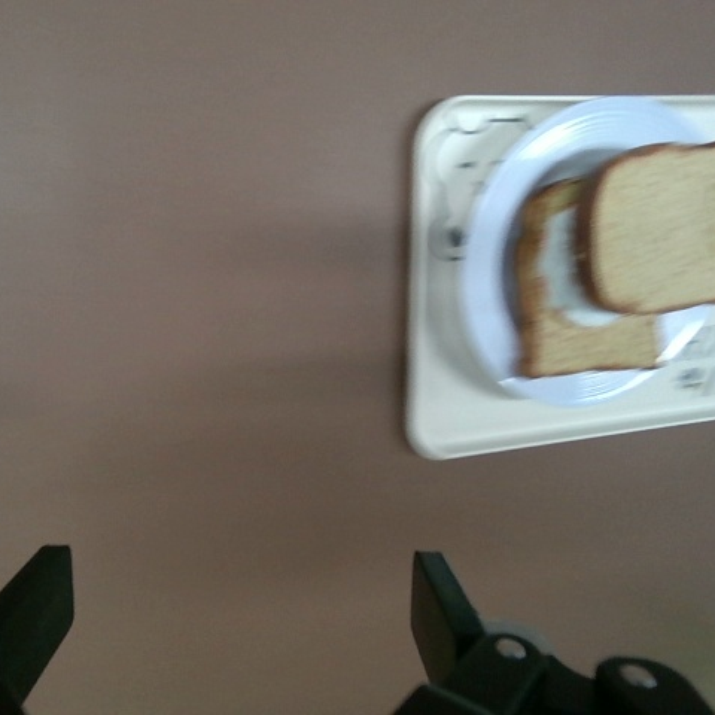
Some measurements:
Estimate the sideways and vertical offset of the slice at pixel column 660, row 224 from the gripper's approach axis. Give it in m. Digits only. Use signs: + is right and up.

(0.264, 0.136)

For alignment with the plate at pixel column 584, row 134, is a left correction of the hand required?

no

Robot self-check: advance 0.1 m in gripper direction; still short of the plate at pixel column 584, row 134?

yes

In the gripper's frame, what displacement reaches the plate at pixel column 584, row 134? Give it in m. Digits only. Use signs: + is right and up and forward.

(0.232, 0.207, 0.274)

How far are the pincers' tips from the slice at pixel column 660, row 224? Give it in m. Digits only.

0.376

